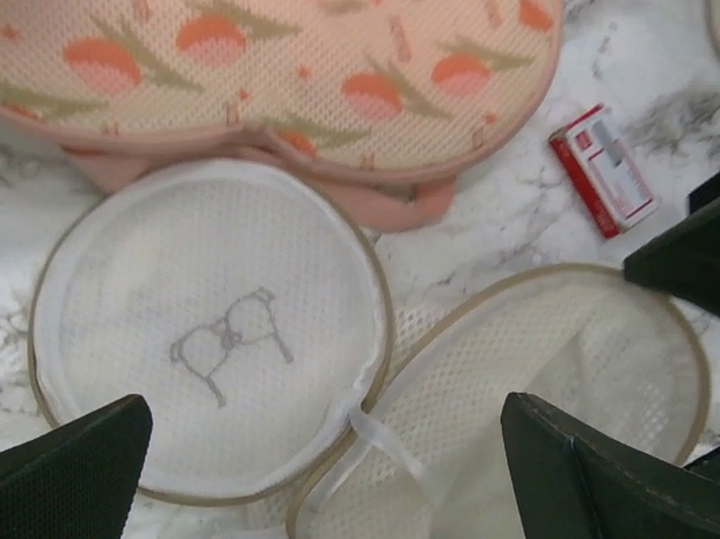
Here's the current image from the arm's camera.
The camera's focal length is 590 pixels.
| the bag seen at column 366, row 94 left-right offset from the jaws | 0.015 meters to the right |
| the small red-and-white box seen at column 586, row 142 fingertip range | 0.271 meters |
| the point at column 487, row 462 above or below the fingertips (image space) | below |
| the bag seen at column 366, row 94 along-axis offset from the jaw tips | 0.180 meters |
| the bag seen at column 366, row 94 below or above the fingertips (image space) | above |
